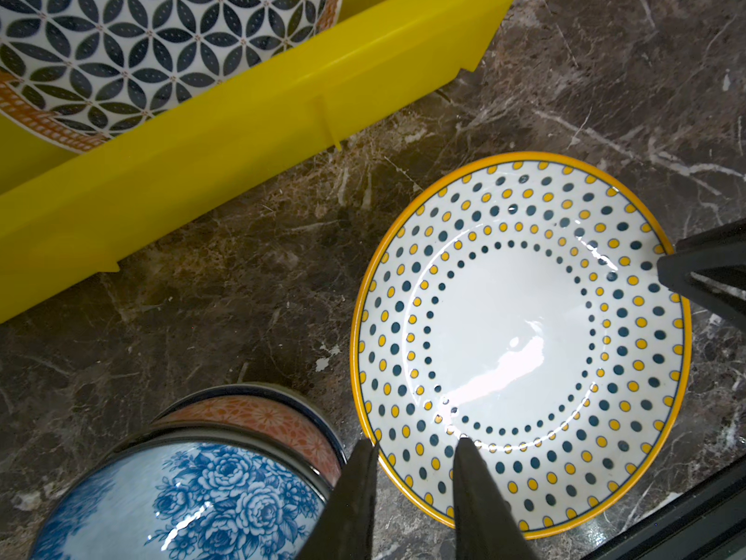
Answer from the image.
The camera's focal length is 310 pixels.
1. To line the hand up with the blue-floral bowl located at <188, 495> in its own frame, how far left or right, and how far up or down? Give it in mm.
Left by 116 mm / down by 78 mm.
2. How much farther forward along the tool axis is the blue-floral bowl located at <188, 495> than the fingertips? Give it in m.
0.039 m.
